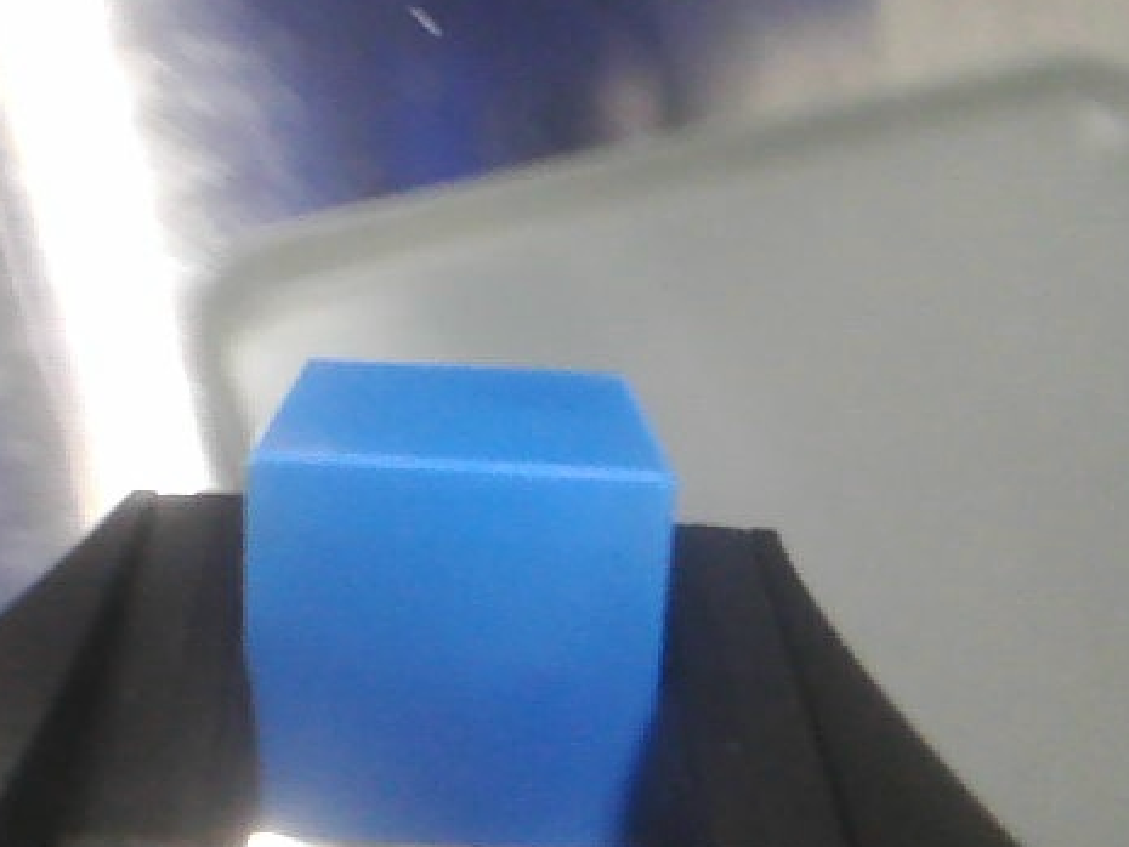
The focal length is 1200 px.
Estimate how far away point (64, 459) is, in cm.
30.3
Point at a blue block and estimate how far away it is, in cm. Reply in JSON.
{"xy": [457, 527], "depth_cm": 8.9}
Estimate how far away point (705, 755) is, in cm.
8.2
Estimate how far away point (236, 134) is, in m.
0.372
